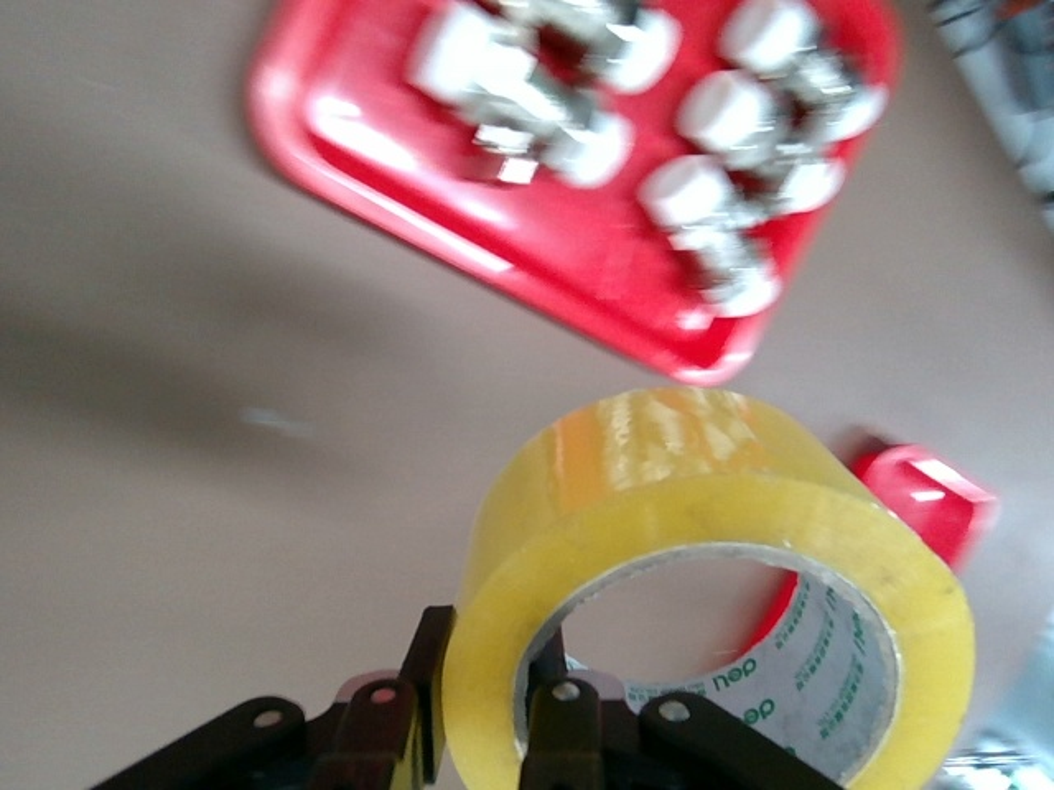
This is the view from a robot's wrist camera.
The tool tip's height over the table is 22.3 cm.
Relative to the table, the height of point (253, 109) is 0.0 cm.
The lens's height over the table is 34.0 cm.
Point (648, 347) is 2.2 cm above the table.
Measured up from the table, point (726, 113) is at 4.6 cm.
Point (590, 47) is 4.3 cm above the table.
